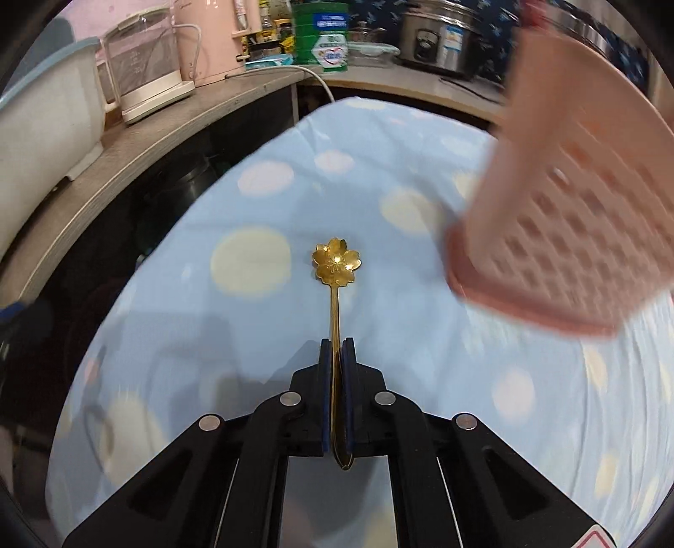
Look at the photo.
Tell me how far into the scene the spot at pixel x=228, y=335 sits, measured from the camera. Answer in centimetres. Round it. 13 centimetres
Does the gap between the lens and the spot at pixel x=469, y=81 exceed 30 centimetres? yep
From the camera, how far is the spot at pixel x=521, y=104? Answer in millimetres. 71 millimetres
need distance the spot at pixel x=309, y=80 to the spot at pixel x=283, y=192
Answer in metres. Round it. 0.40 metres
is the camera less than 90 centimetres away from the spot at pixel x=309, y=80 yep
